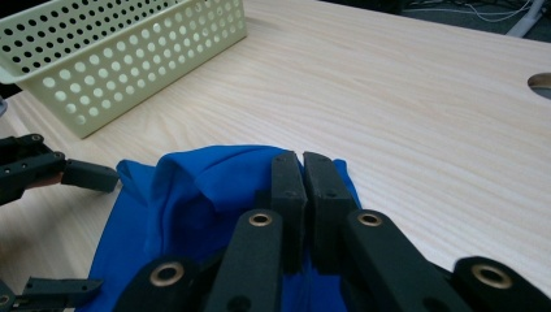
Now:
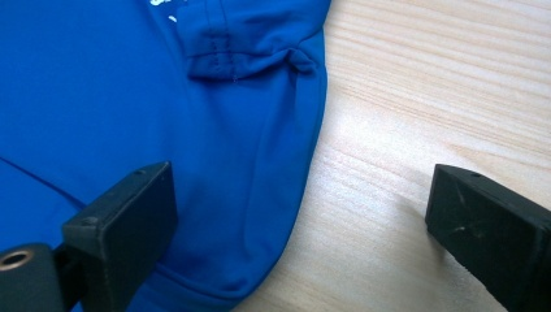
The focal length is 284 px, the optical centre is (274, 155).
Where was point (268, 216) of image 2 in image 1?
out of view
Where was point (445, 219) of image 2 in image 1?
on the gripper
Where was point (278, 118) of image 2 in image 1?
out of view
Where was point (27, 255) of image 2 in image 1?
on the gripper
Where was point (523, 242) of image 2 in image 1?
on the gripper
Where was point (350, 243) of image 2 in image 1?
out of view
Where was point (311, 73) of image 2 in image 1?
out of view
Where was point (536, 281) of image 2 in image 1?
on the gripper
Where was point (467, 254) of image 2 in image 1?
on the gripper
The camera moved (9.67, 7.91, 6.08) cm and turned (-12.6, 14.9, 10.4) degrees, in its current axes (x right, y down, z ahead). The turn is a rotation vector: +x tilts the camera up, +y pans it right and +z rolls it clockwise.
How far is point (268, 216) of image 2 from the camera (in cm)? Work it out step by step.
In image 1: out of view, so can't triangulate
Depth ≈ 8.8 cm
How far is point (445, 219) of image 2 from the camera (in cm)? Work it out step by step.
In image 1: it moves with the camera, so can't triangulate
Depth ≈ 7.8 cm
